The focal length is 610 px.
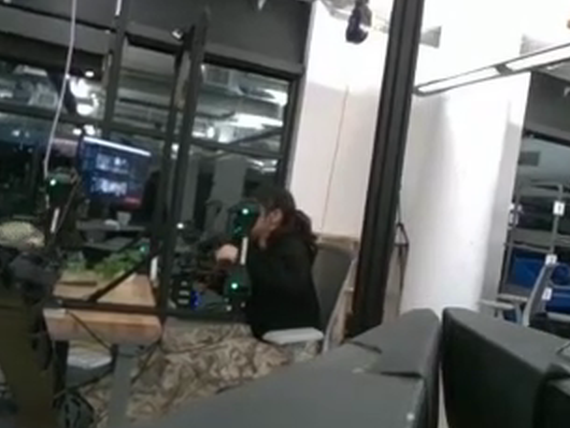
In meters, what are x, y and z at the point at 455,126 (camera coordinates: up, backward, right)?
(0.686, -4.592, 1.326)

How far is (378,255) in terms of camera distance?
2.583 ft

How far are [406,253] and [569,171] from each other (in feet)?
5.091

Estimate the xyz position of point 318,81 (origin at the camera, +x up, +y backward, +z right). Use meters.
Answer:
(1.043, -4.823, 0.280)

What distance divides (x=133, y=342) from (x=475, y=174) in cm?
323.1

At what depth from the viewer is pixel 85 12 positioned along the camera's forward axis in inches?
182.00

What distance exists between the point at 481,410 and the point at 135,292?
7.758ft

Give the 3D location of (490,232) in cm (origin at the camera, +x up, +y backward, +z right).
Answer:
(-13.7, -431.7, 152.5)

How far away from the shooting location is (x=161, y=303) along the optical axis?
2.210 metres

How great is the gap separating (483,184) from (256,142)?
1803mm

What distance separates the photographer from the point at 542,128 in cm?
477.5

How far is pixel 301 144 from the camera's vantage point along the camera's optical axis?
478.8cm

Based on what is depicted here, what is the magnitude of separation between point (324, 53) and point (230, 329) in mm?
2921

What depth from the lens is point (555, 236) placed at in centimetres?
465.8

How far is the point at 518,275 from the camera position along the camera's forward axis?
4.632 m

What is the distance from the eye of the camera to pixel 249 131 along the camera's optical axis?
16.171ft

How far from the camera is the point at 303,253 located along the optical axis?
8.128ft
